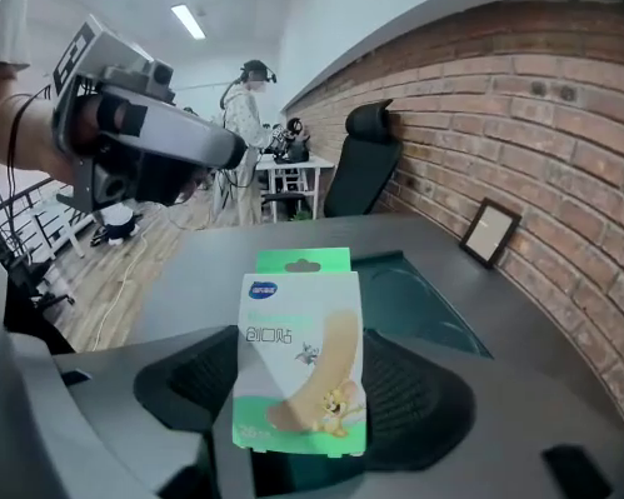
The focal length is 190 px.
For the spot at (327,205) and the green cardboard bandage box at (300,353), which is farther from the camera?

the spot at (327,205)

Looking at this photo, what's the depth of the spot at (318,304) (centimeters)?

10.0 centimeters

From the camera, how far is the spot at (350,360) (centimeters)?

9.0 centimeters

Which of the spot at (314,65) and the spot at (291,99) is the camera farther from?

the spot at (291,99)

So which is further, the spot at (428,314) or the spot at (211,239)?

the spot at (211,239)

